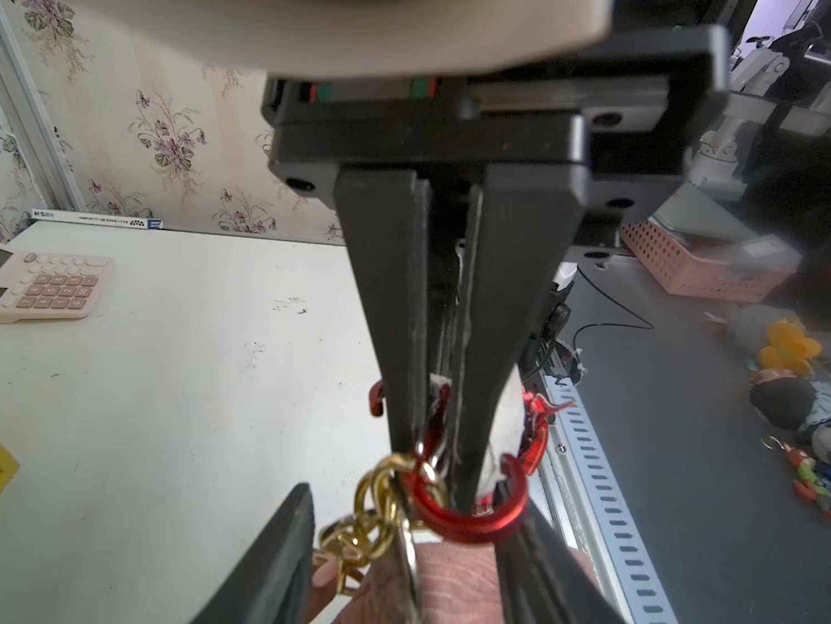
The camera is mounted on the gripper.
Input: What's the distance between the gripper's fingertips and the red metal carabiner located at column 465, row 534?
Output: approx 1.2 inches
